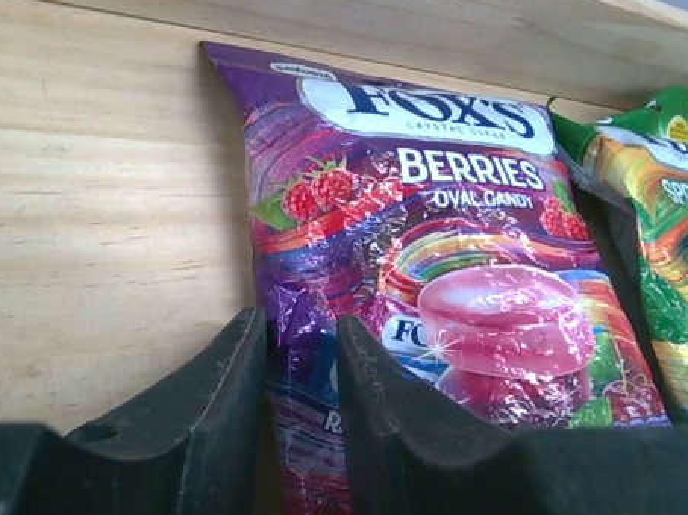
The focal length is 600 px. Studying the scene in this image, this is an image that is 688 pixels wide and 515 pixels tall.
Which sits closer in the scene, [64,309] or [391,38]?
[64,309]

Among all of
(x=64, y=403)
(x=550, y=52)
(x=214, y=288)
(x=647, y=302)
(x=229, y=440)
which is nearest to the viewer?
(x=229, y=440)

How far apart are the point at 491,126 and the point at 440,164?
0.116 feet

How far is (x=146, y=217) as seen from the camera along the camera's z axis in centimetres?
15.5

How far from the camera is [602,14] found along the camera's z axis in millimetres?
237

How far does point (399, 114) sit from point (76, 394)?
11.7 cm

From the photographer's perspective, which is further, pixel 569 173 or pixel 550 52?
pixel 550 52

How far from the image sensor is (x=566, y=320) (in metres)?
0.170

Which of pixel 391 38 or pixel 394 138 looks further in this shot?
pixel 391 38

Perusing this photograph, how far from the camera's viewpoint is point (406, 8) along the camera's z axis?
0.681 feet

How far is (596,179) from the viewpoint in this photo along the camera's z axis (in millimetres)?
215

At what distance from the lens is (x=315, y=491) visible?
0.421ft

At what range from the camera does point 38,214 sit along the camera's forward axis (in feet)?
0.465

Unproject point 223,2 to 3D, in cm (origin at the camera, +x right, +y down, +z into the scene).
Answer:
(-3.8, -8.1, 18.5)

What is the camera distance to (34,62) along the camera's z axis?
159 millimetres

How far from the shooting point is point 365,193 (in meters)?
0.159

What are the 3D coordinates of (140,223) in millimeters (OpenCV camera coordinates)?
(-54, -9, 154)

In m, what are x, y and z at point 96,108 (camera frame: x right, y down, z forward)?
(-0.070, -0.042, 0.162)

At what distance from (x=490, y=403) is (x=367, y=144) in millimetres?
75

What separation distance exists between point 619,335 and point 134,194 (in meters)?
0.146

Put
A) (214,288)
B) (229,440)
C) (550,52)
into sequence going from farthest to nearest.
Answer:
1. (550,52)
2. (214,288)
3. (229,440)

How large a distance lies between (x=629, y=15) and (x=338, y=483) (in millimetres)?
217

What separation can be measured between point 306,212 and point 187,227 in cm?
3.4
